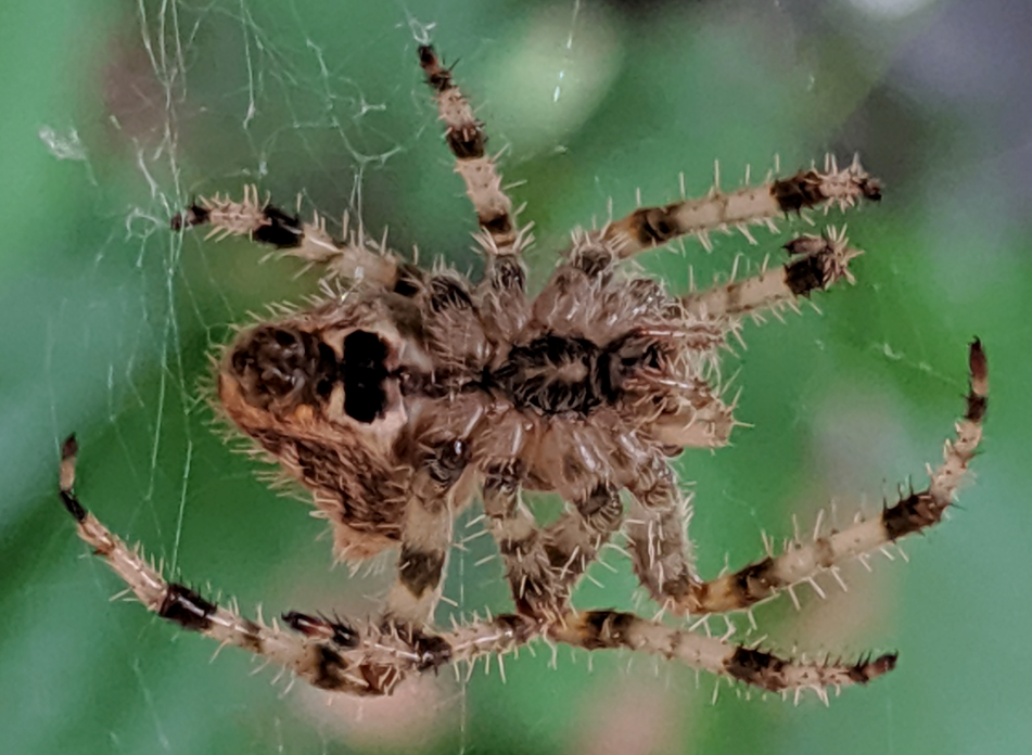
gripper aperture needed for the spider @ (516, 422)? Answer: The breadth of the spider @ (516, 422) is about 1.6 centimetres.
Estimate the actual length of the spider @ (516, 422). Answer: The real-world length of the spider @ (516, 422) comes to approximately 2.5 centimetres.
